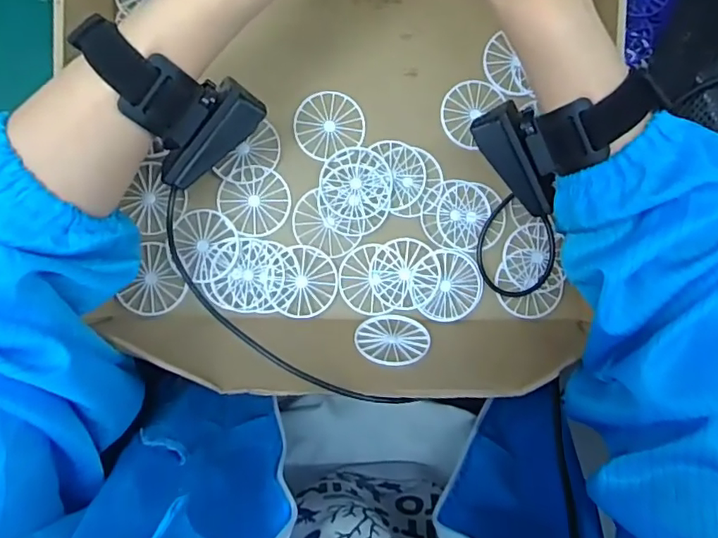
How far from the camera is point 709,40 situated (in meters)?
0.364

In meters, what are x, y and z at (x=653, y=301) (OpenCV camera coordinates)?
(0.152, 0.017, 0.278)

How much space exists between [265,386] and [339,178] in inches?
6.04

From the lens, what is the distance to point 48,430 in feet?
0.887

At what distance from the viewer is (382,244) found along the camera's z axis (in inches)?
15.68

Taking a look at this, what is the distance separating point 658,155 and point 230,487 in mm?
312

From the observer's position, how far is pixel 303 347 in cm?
44.6

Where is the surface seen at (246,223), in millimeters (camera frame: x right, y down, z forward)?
(-79, -32, 399)

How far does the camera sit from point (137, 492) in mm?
299

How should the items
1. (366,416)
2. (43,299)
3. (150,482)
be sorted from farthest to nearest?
(366,416) → (150,482) → (43,299)

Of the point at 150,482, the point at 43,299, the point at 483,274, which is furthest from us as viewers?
the point at 483,274

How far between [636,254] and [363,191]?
7.57 inches

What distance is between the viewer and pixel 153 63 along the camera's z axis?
0.274 m

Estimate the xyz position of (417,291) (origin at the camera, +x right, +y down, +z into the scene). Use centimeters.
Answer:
(4.2, 1.6, 39.6)

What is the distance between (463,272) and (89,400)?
247 mm

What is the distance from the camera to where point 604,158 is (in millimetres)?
284

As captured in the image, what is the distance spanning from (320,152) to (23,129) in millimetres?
185

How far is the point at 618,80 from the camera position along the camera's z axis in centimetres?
28.2

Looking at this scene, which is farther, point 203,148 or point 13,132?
point 203,148

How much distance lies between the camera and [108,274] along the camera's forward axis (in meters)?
0.308

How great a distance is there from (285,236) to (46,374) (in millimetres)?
177

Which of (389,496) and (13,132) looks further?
(389,496)

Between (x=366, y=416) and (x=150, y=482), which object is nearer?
(x=150, y=482)
